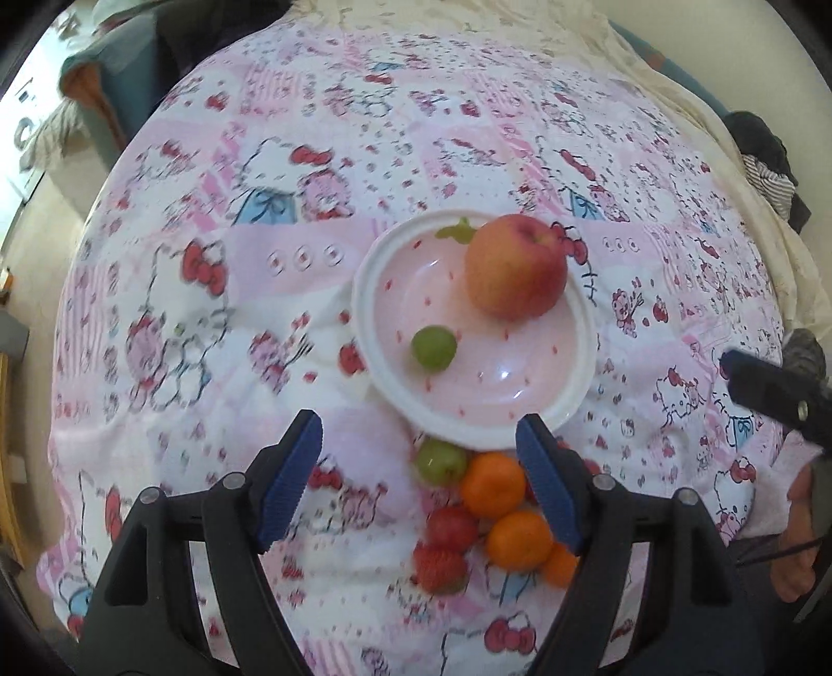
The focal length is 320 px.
Estimate the camera's range to the big red-yellow apple. (in centimetres)
=> 20.6 cm
How wide does the small green grape measure? (in centimetres)
=> 3.0 cm
Report the point-to-point distance between the pink cartoon-cat tablecloth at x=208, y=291 and the plate at x=364, y=333. (in centimetres)
=> 12.3 cm
Which of these two is further from the camera: the strawberry, the plate?
=> the plate
Estimate how far the strawberry at x=440, y=570 lies from the big red-yellow apple at x=515, y=273 in the physical scene. (in centimetres)
=> 19.2 cm
Given the small green grape and the orange mandarin, return the one closer to the camera.
=> the orange mandarin
